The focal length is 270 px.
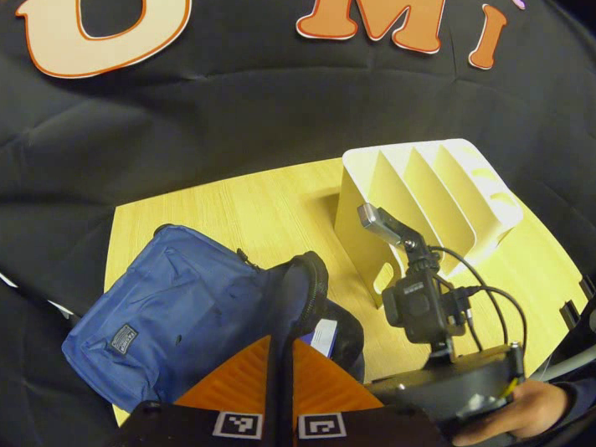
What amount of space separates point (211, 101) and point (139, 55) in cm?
17.1

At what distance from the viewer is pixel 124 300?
0.990 feet

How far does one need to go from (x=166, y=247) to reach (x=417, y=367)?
454 millimetres

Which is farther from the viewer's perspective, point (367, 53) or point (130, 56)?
point (367, 53)

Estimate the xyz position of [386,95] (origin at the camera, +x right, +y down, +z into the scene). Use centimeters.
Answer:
(21.1, -33.9, 53.7)

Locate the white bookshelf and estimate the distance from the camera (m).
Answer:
(434, 202), 0.472 m

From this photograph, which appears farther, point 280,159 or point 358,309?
point 280,159

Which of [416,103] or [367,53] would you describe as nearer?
[367,53]

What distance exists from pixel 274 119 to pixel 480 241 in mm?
499

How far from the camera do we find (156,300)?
0.314m

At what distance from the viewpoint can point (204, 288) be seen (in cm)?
34.1

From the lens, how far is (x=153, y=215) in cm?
55.3

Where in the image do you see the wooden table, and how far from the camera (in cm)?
(242, 210), 57.5 cm

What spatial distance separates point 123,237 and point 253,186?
33.6 centimetres

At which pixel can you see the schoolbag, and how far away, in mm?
(175, 315), 309 mm

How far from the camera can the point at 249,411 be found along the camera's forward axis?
2.72 inches

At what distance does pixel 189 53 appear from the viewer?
31.3 cm

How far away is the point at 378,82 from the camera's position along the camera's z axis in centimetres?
49.8

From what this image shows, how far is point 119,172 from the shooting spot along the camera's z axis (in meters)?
0.468

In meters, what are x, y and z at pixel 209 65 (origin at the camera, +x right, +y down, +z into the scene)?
(-0.136, -0.295, 0.348)
